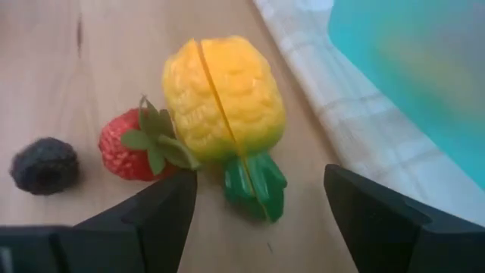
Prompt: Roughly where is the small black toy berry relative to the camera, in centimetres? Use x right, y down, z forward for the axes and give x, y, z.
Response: (-8.2, 1.5, 10.0)

